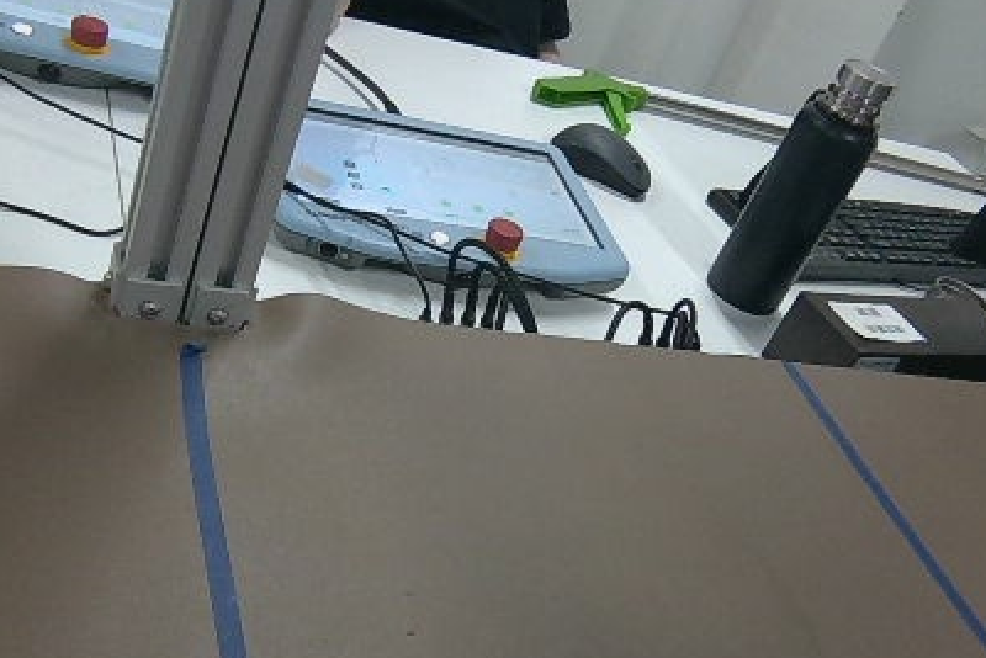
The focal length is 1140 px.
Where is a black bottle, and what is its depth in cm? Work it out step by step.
Location: (829, 139)
Edge pixels: (730, 301), (876, 66)
Apparent size = √((876 - 730)² + (301 - 66)²) = 277 px
Physical size ≈ 23.0 cm
Distance = focal length × physical size / apparent size = 1140 × 23.0 / 277 = 94.7 cm
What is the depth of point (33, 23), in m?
0.93
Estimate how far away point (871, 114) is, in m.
0.94
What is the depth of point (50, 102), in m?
0.86
